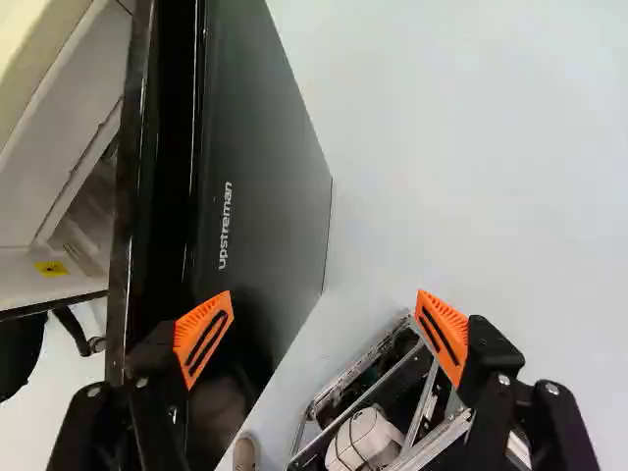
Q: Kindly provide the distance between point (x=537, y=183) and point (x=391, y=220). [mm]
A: 541 mm.
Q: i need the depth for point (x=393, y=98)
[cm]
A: 90.5 cm.
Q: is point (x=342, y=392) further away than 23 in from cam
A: Yes.
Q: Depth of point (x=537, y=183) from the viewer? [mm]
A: 847 mm.
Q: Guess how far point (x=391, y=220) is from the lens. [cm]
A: 90.9 cm.
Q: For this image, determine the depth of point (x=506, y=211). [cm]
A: 85.9 cm.
